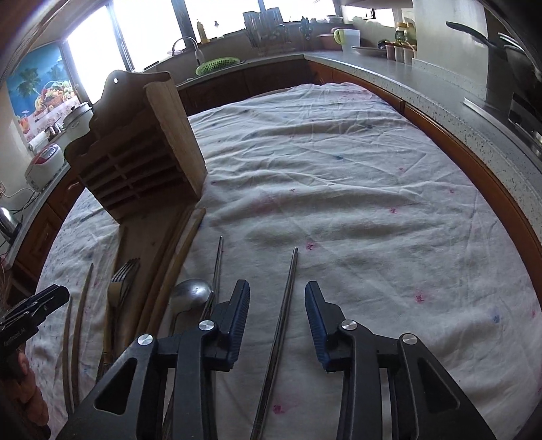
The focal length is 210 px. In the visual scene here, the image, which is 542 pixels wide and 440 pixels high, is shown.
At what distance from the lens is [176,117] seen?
0.175m

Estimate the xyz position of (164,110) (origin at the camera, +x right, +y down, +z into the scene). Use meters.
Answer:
(-0.104, -0.115, 0.152)

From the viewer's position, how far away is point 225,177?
232 millimetres

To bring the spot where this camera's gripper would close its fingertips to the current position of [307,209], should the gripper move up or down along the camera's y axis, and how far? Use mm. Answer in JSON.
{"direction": "up", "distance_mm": 56}

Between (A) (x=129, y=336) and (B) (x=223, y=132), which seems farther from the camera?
(B) (x=223, y=132)

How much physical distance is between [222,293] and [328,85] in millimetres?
512

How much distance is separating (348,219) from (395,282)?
6.4 centimetres

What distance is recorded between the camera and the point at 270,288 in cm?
14.1

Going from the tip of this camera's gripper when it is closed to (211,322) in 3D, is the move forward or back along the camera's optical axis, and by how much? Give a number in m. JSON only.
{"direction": "back", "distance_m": 0.051}

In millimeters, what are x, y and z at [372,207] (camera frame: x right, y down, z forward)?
(84, -21, 167)

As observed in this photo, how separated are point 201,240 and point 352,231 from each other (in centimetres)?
13.1

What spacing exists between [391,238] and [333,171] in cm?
9.5

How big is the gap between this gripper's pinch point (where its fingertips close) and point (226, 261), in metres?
0.054

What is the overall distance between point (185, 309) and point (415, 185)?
0.776 ft

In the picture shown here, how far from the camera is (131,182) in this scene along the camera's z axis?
0.188 m

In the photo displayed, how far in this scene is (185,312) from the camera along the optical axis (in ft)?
0.453

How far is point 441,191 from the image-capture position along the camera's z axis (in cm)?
16.2

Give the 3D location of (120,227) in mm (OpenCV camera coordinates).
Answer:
(-208, -6, 224)

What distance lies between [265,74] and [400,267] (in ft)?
3.985

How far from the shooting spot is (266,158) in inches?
9.48

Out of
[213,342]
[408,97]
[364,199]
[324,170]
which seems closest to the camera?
[213,342]

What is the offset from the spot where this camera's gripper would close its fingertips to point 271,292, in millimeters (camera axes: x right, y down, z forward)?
(-3, 5, 10)

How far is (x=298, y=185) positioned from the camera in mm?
199

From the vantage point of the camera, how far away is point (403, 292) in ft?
0.388

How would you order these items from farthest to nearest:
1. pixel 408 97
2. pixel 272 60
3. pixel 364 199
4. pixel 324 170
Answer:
pixel 272 60 > pixel 408 97 > pixel 324 170 > pixel 364 199

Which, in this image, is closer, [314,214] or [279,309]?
[279,309]

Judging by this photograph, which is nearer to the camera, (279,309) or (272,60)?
(279,309)
